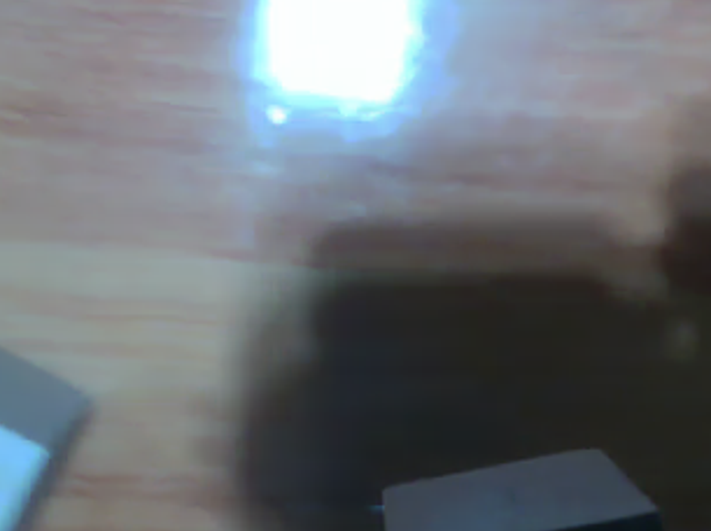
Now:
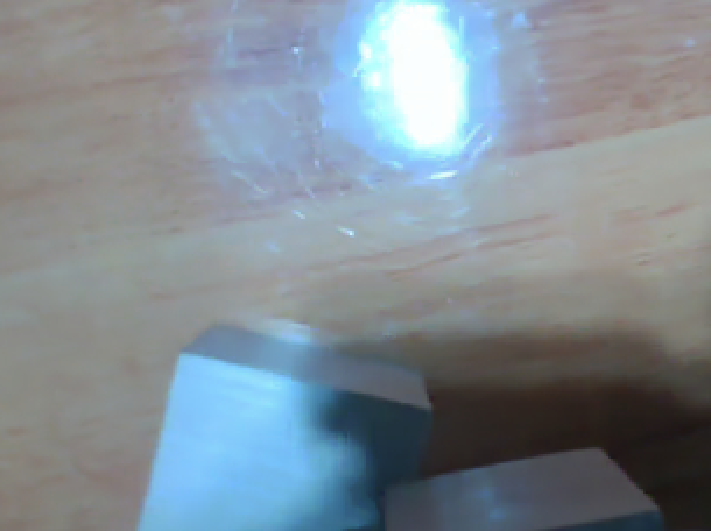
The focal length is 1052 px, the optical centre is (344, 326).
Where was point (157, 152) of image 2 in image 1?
out of view
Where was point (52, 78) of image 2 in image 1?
out of view
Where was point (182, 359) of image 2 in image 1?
out of view
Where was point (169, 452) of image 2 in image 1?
out of view
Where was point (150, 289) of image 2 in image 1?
out of view
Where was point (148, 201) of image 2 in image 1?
out of view
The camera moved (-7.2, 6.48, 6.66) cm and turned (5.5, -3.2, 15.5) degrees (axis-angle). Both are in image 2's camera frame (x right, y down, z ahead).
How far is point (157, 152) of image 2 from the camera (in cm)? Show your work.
Same point in image 1: out of view, so can't triangulate
Depth ~ 29.5 cm
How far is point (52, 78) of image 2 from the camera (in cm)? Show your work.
Same point in image 1: out of view, so can't triangulate
Depth ~ 29.3 cm
